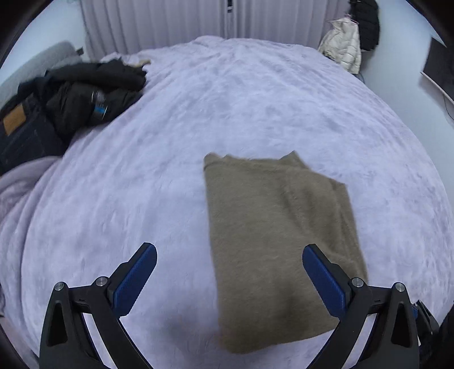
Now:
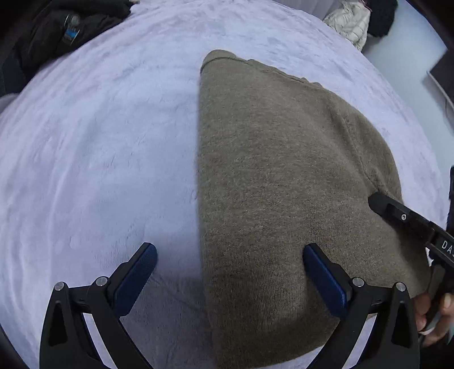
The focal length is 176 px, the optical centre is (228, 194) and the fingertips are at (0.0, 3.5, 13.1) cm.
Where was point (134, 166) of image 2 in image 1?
[185, 242]
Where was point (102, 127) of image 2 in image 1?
[158, 214]
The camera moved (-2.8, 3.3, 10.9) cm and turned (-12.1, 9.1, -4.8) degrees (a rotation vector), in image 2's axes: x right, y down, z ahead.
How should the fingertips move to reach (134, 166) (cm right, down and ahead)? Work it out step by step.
Match in image 1: (185, 242)
Lens distortion: too large to triangulate
Depth: about 12.5 cm
Right of the camera: about -7.5 cm
Down from the camera: about -2.2 cm
From the fingertips = (right, down, depth) - fingertips = (-7.5, -2.2, 12.5) - (0.0, 3.5, 13.1) = (-7.5, -5.7, -0.6) cm
Between the fingers? no
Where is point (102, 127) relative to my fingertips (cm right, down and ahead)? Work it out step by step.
Match in image 1: (158, 214)
Lens distortion: too large to triangulate
Depth: about 13.0 cm
Right of the camera: about -12.3 cm
Down from the camera: about -6.5 cm
From the fingertips = (right, down, depth) - fingertips = (-12.3, -6.5, 13.0) - (0.0, 3.5, 13.1) = (-12.3, -10.0, -0.1) cm
Between the fingers? no
